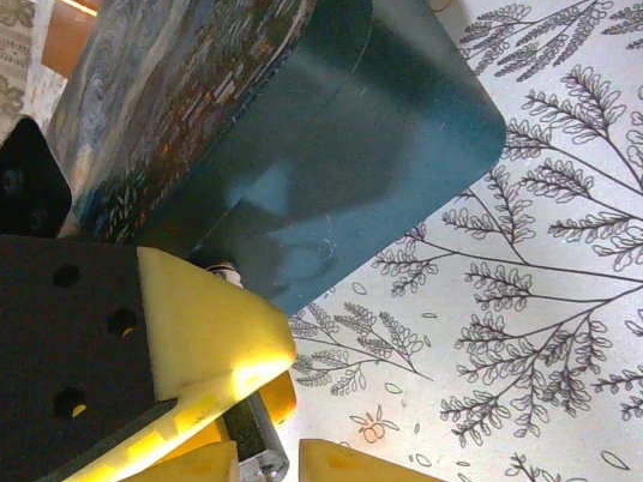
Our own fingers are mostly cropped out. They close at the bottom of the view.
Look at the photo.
Operator: I want to know the distance between the gripper fingertips and the padlock at (x=248, y=431). Give it in inches.
Robot: 0.4
